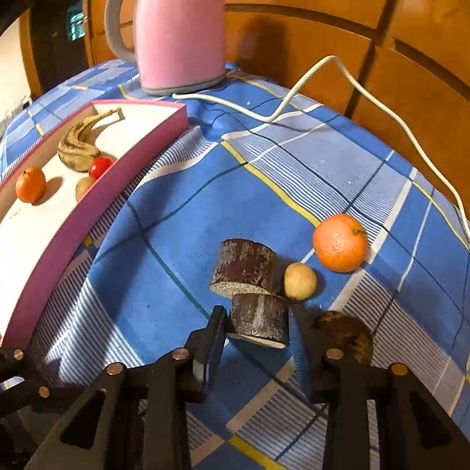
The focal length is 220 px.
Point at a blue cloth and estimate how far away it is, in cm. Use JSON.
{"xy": [131, 294], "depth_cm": 12.6}
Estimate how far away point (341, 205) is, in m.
0.185
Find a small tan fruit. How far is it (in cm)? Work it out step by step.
Position in the image: (300, 281)
Edge pixels: (283, 281), (316, 281)
Size in pixels = 316 - 283 = 33 px
True size ~ 2.0 cm
Distance from the camera = focal length * true size / size in pixels = 220 * 2.0 / 33 = 13.3 cm
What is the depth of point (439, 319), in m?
0.145
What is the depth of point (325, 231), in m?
0.143
